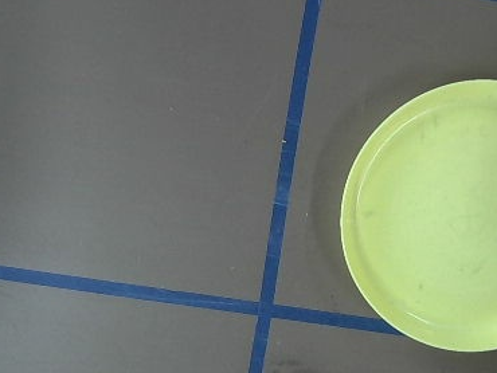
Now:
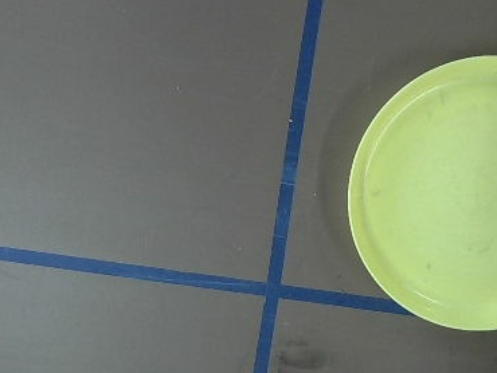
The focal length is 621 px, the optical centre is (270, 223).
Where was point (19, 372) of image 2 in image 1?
out of view
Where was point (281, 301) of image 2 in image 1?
[273, 320]
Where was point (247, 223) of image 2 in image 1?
[240, 243]
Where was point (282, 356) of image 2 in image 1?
out of view
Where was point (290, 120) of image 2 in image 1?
[284, 140]
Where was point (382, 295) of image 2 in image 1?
[374, 316]
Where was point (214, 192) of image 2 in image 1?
[207, 212]
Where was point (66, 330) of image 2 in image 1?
[58, 349]
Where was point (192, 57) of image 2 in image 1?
[187, 77]
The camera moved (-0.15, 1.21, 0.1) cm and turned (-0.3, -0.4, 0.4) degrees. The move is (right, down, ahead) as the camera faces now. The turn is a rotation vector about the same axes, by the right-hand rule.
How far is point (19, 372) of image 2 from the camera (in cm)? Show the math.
In image 1: out of view, so can't triangulate
Estimated depth ≈ 45.2 cm
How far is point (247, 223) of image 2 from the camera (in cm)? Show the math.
In image 1: (240, 243)
Lens distortion: small
Corrected for the turn = (240, 243) rotated by (0.3, 0.4, -0.4) degrees = (244, 240)
Disparity in y = 240 − 223 = 17 px
Pixels from centre = 240 − 223 = 17 px
Depth = (focal length × move down − pixels from centre × move ahead) ÷ disparity = (621 × 1.21 − 17 × 0.1) ÷ 17 = (751.41 − 1.7) ÷ 17 = 749.71 ÷ 17 = 44.1 cm
